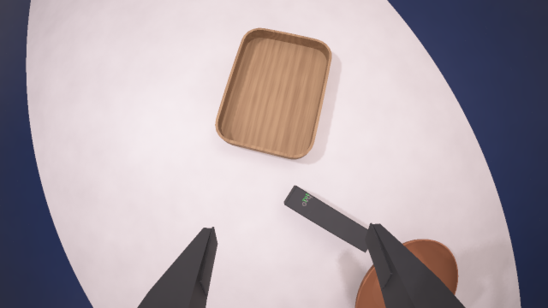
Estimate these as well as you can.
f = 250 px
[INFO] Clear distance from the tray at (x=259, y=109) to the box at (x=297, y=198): 0.024 m
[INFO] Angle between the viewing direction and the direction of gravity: 6°
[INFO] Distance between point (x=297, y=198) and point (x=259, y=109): 0.096 m
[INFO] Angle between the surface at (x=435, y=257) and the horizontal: 46°
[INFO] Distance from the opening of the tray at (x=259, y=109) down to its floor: 0.015 m
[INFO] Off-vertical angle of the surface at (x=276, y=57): 90°
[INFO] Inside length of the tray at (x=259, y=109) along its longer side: 0.119 m
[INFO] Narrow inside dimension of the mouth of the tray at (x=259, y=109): 0.087 m
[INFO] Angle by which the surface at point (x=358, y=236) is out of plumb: 90°
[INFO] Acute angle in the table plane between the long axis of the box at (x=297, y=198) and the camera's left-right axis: 32°
